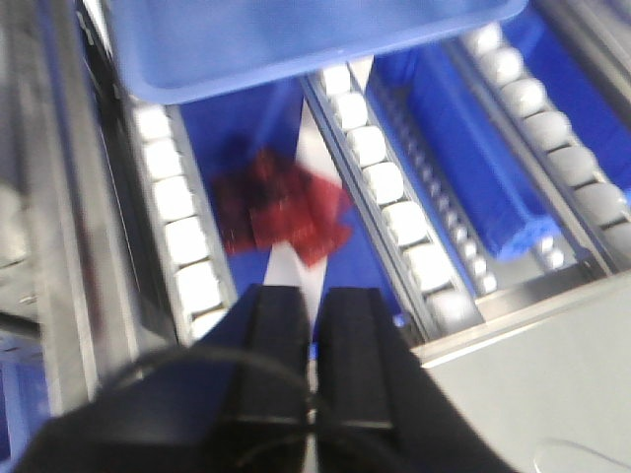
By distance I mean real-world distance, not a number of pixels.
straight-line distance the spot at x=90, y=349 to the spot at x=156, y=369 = 25.5 centimetres
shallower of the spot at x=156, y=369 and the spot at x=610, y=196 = The spot at x=156, y=369
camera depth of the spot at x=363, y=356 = 8.8 centimetres
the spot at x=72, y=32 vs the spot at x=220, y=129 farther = The spot at x=220, y=129
